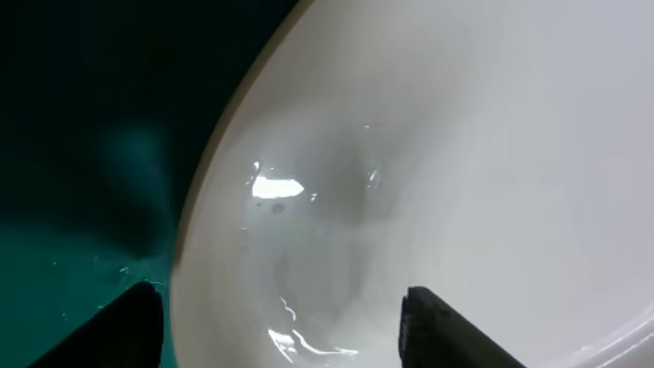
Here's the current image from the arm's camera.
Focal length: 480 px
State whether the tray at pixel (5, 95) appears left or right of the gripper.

left

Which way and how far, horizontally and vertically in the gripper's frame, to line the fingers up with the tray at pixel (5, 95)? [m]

left by 0.047, then up by 0.043

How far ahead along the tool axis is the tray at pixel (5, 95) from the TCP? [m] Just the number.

0.006

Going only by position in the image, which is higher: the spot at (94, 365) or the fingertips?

the fingertips

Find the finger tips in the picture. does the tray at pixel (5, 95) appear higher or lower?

higher

